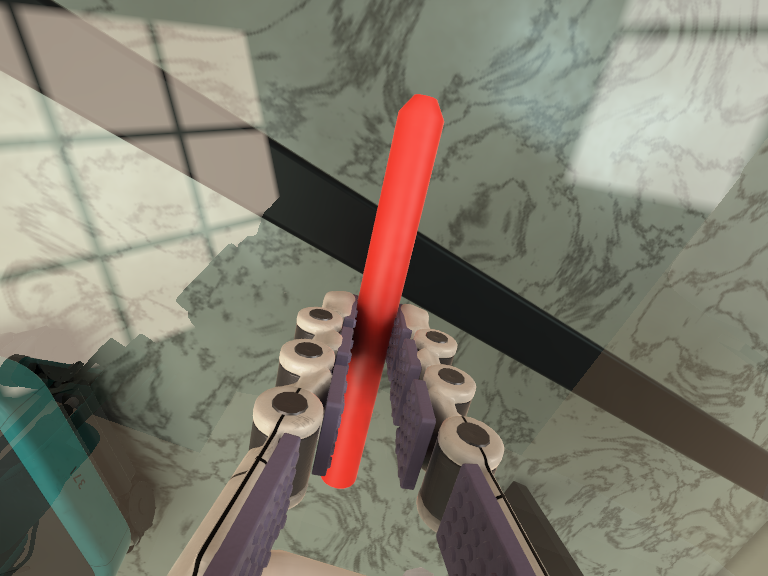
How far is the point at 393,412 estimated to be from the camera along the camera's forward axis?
126 mm

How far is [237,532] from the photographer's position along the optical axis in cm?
6.0

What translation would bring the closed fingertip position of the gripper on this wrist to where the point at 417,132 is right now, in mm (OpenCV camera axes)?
(15, -72, -15)

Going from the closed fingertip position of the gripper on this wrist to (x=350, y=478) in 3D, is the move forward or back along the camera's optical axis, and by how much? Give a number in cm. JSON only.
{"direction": "forward", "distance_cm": 2.4}

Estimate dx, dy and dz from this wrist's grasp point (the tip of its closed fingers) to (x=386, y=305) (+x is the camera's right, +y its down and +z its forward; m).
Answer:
(0.005, -0.014, 0.002)

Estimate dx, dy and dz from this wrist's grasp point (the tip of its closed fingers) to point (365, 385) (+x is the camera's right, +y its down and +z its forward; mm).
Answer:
(-3, 17, 11)

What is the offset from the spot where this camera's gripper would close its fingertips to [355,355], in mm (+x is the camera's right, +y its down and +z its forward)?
(-7, 5, 8)

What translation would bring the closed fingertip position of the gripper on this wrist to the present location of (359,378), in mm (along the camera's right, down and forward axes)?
(-5, 14, 10)

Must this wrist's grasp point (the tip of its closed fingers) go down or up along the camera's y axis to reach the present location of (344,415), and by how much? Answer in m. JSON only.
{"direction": "down", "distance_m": 0.030}

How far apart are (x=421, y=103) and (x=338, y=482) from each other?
15.0 cm

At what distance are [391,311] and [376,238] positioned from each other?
2.8 centimetres

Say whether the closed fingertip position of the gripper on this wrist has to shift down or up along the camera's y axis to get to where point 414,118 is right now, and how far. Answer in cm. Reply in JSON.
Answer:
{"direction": "up", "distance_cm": 7.6}

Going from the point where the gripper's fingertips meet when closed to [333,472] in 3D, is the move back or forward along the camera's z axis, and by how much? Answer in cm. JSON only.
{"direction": "forward", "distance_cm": 2.2}

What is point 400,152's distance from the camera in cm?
13.6

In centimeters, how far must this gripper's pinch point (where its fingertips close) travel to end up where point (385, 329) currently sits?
0.9

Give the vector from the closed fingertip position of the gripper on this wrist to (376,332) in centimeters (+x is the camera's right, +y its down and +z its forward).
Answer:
(0.2, -0.4, 0.4)

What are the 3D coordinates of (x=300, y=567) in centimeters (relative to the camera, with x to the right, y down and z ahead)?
(-3.8, 12.6, 18.3)

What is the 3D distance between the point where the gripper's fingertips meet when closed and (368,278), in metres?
0.024

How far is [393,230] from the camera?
14.2 centimetres
